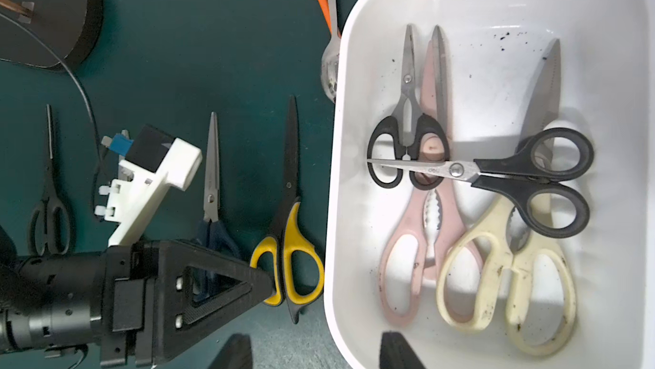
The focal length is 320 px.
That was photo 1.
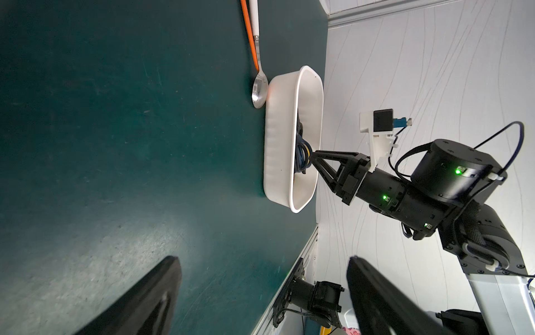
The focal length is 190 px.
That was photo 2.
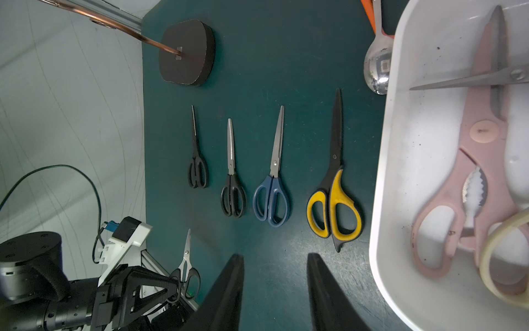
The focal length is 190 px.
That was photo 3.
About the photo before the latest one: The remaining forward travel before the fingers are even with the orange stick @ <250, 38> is 24.8 cm.
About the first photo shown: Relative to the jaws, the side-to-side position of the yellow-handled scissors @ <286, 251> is 1.9 cm to the left.
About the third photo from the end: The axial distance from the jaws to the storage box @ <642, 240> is 6.8 cm.
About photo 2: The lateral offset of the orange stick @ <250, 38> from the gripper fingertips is 2.0 cm to the left.
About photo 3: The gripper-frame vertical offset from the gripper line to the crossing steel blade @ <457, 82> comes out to 7.5 cm up.
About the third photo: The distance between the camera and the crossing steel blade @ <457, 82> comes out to 15.4 cm.
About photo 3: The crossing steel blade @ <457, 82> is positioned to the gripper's right.
